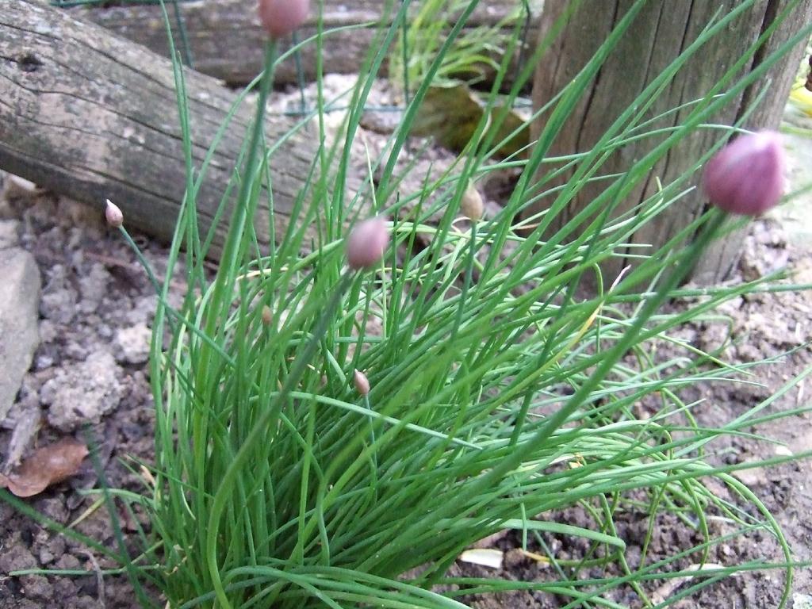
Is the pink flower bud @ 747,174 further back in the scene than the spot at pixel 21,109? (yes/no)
no
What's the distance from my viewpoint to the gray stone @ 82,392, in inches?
In this image, the depth of the gray stone @ 82,392 is roughly 18.2 in.
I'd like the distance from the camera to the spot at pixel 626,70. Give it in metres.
From the viewpoint of this photo, the spot at pixel 626,70 is 0.470 m away.
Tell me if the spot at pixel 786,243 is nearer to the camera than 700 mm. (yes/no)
yes
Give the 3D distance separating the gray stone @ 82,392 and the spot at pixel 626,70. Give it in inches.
In the real scene, the gray stone @ 82,392 and the spot at pixel 626,70 are separated by 10.7 in, point to point.
